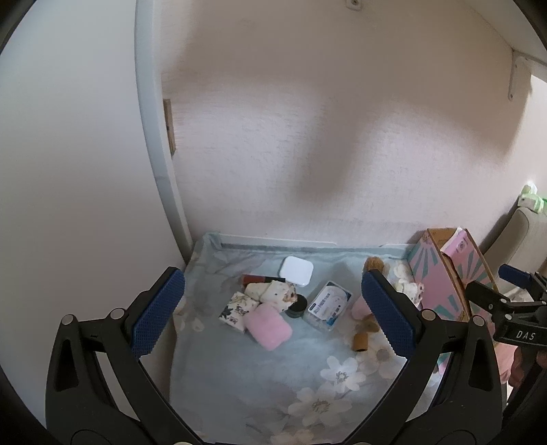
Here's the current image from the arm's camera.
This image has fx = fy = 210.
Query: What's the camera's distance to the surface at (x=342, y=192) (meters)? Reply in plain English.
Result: The surface at (x=342, y=192) has a depth from the camera of 0.352 m.
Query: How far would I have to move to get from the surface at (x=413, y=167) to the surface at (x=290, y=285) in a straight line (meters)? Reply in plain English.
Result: The surface at (x=413, y=167) and the surface at (x=290, y=285) sit about 0.323 m from each other.
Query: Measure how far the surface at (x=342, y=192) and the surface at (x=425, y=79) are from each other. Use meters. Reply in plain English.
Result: The straight-line distance between the surface at (x=342, y=192) and the surface at (x=425, y=79) is 0.253 m.
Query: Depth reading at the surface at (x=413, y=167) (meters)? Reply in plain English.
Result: The distance from the camera to the surface at (x=413, y=167) comes out to 0.320 m.
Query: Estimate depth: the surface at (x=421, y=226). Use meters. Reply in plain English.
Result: The surface at (x=421, y=226) has a depth from the camera of 0.418 m.
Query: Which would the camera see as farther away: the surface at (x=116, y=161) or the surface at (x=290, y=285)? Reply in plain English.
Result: Of the surface at (x=116, y=161) and the surface at (x=290, y=285), the one farther from the camera is the surface at (x=290, y=285).
